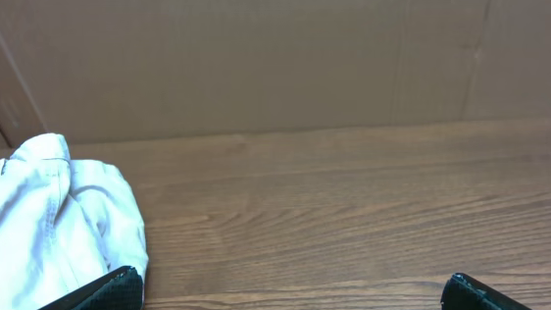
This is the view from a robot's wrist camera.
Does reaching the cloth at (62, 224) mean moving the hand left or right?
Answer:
The cloth at (62, 224)? left.
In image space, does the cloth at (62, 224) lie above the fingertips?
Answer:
Yes.
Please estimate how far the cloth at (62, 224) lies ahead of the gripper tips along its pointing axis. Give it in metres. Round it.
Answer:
That'd be 0.16 metres.
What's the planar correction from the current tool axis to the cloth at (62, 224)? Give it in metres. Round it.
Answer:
It's 0.21 metres to the left and 0.10 metres down.
